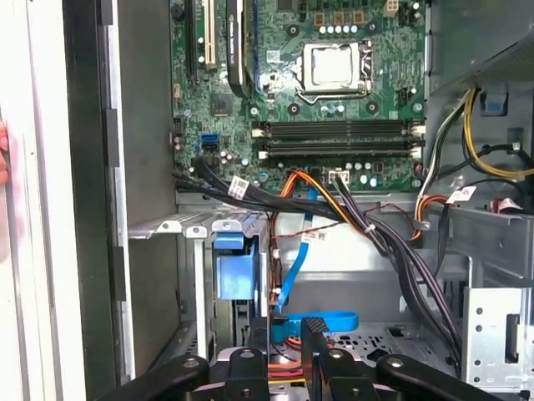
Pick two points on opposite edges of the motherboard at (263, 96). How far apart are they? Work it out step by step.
Physical span ≈ 24.5 cm
Endpoints: (173, 96), (424, 96)
Apparent span = 424 − 173 = 251 px
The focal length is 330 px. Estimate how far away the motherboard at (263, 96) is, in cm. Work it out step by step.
Depth = focal length × physical span ÷ apparent span = 330 × 24.5 ÷ 251 = 32.2 cm
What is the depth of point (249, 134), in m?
0.328
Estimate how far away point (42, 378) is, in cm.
38.0
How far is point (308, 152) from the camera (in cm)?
31.1
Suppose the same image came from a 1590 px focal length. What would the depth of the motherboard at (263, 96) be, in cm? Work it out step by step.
Depth = focal length × physical span ÷ apparent span = 1590 × 24.5 ÷ 251 = 155.2 cm
